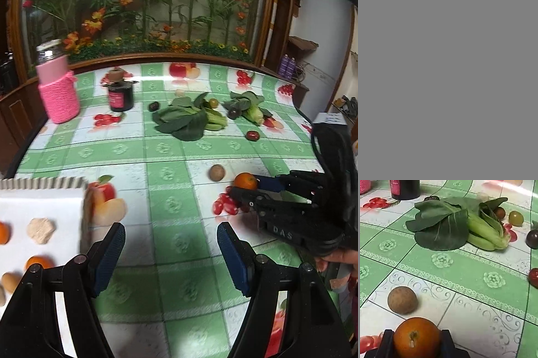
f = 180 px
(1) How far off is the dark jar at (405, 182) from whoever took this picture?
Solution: approx. 287 millimetres
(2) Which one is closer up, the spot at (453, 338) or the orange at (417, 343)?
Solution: the orange at (417, 343)
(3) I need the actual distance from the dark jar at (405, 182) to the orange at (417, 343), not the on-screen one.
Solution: approx. 283 millimetres
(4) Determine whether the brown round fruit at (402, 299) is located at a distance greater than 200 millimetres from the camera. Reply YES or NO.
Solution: NO
